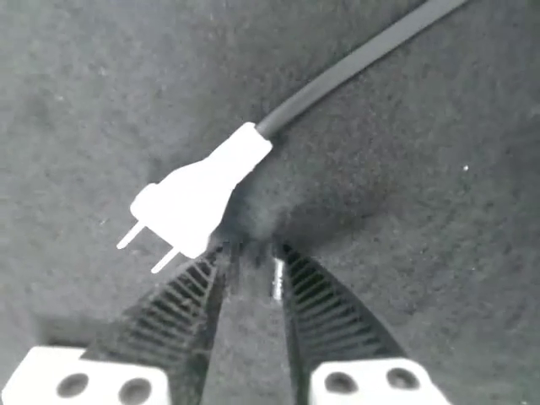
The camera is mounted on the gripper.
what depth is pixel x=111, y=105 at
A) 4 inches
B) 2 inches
A
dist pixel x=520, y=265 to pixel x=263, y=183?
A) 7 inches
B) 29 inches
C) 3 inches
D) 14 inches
C
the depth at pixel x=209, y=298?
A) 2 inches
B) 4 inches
B
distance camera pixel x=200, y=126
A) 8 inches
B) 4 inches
B
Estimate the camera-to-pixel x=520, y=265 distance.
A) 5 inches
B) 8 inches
A
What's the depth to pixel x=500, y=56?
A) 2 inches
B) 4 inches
B
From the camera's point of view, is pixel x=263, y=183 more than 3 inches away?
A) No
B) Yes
B
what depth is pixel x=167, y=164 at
4 inches
